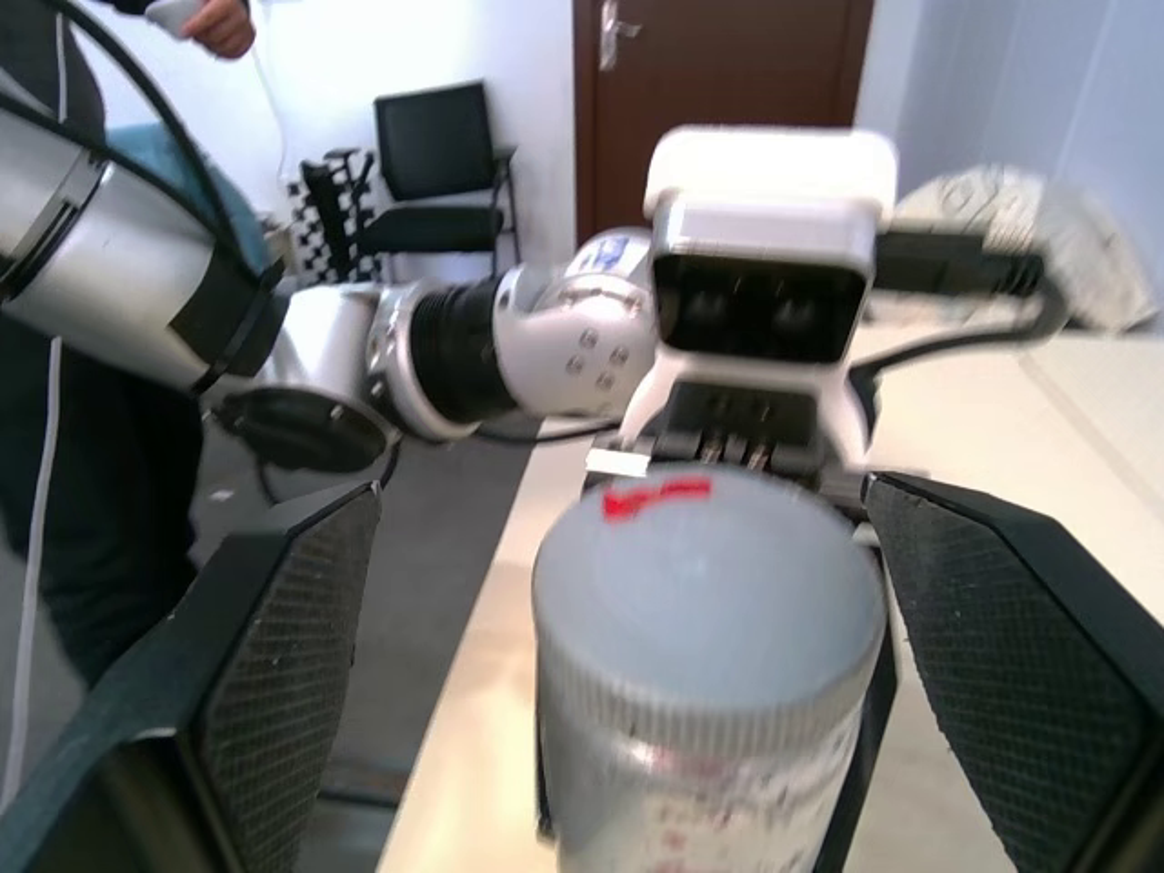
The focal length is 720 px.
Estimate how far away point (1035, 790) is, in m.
0.07
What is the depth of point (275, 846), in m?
0.07
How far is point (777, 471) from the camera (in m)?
0.15
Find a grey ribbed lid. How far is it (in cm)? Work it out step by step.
Pixel: (710, 622)
Edges: (536, 572), (877, 645)
Size in pixels = sqrt((877 - 536)^2 + (645 - 572)^2) = 349 px
Real size: about 4.6 cm
Depth = focal length * real size / size in pixels = 720 * 4.6 / 349 = 9.5 cm
